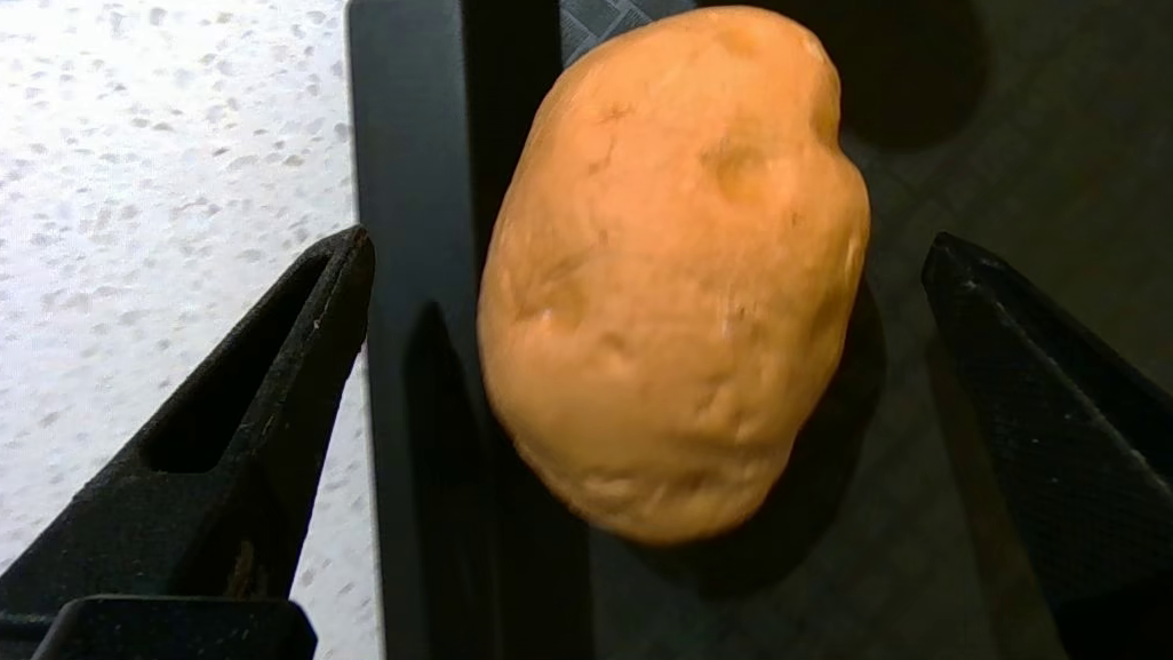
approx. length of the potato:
89 millimetres
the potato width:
59 millimetres
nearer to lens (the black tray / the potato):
the potato
